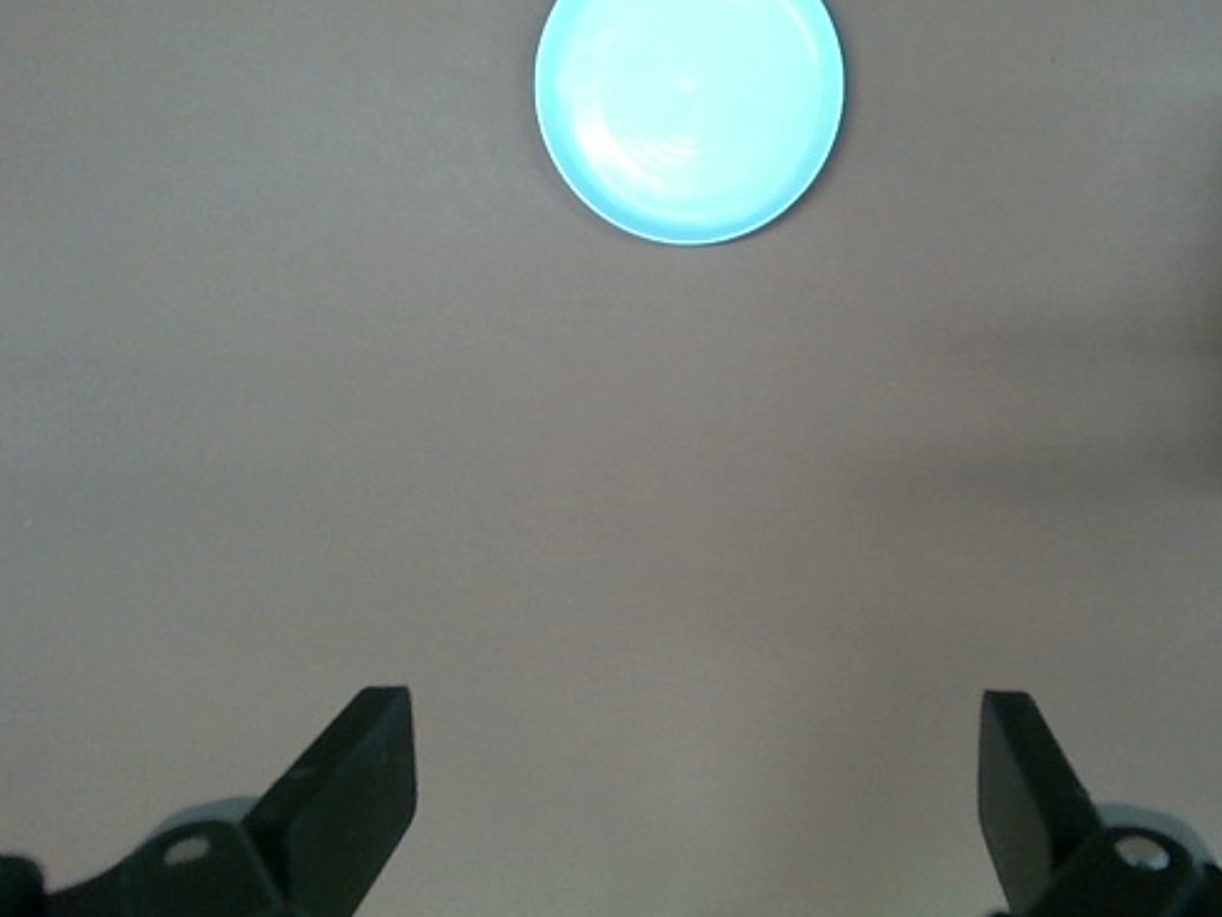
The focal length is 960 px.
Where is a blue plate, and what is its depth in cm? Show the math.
Pixel: (690, 55)
Edges: (536, 84), (843, 84)
Size in the image = 843 - 536 = 307 px
Real size ~ 18.4 cm
Depth = focal length * real size / size in the image = 960 * 18.4 / 307 = 57.5 cm
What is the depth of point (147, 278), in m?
0.622
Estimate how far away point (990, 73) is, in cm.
58.0
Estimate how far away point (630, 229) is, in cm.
58.9
